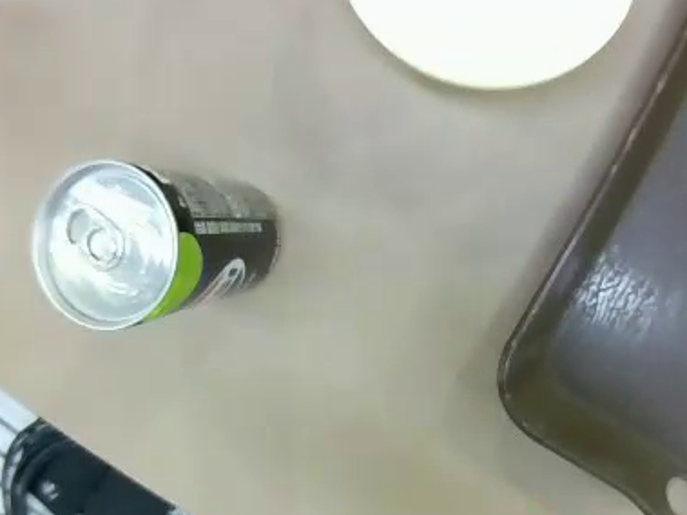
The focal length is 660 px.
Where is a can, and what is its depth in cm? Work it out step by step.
Pixel: (133, 243)
Edges: (155, 171), (155, 318)
Span in the image = 318 − 171 = 147 px
Physical span ≈ 4.4 cm
Distance = focal length × physical span ÷ span in the image = 660 × 4.4 ÷ 147 = 19.8 cm
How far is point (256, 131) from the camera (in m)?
0.286
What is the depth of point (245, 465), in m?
0.318
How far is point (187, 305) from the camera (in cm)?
21.2
